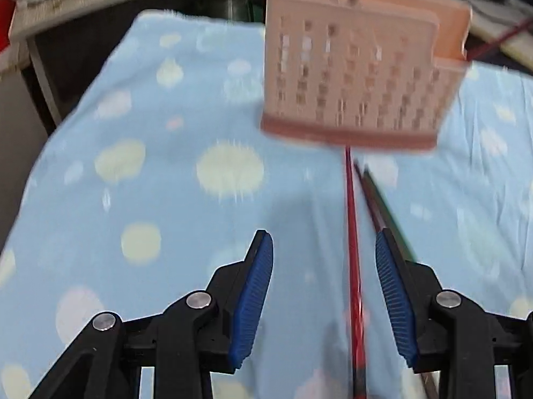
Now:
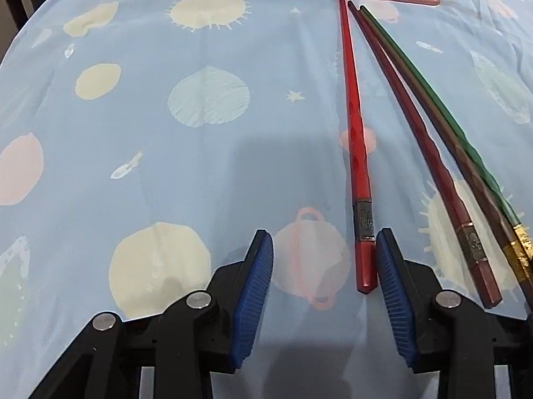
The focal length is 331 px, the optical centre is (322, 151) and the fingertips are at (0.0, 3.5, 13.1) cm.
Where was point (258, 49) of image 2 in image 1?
[278, 224]
